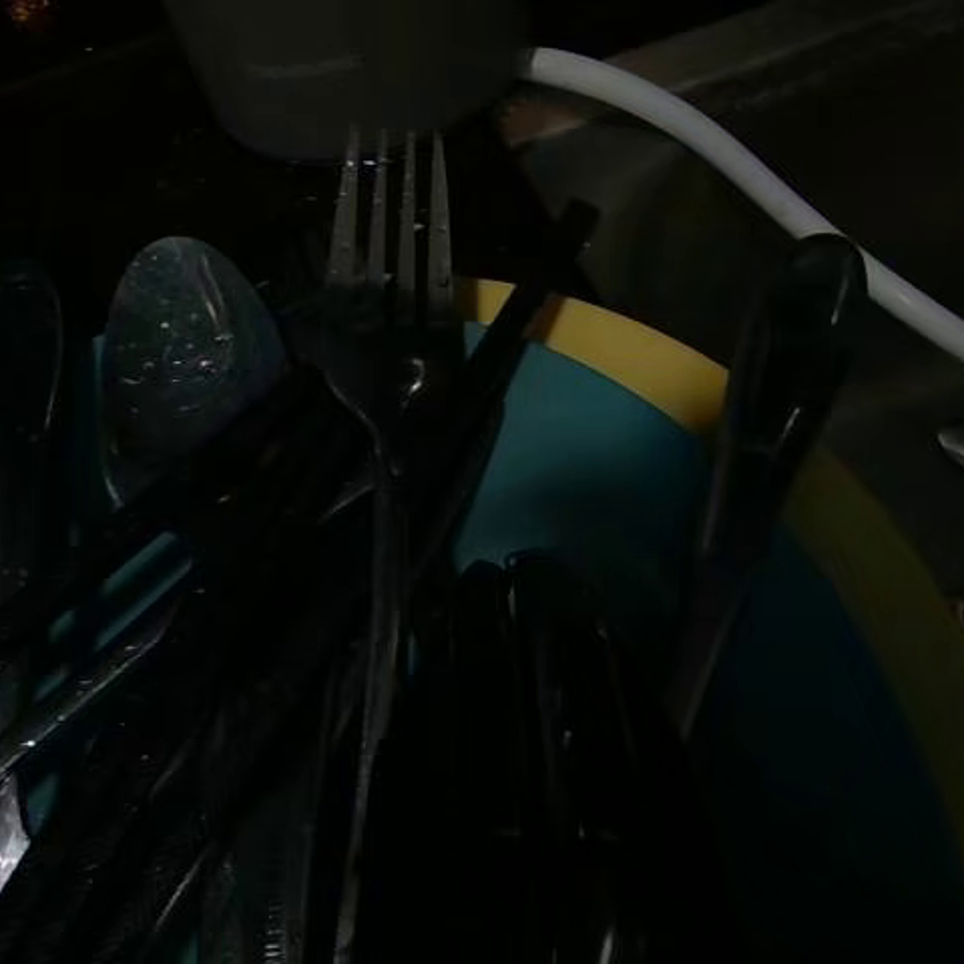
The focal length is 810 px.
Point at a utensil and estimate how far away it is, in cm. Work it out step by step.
Position in the image: (792, 356)
Edge pixels: (673, 662), (838, 237)
Apparent size = √((838 - 673)² + (662 - 237)²) = 456 px
Actual size ≈ 6.3 cm
Distance from the camera = focal length · actual size / apparent size = 810 · 6.3 / 456 = 11.2 cm
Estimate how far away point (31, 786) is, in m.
0.12
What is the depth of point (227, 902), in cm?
8.2
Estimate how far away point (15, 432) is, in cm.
15.1
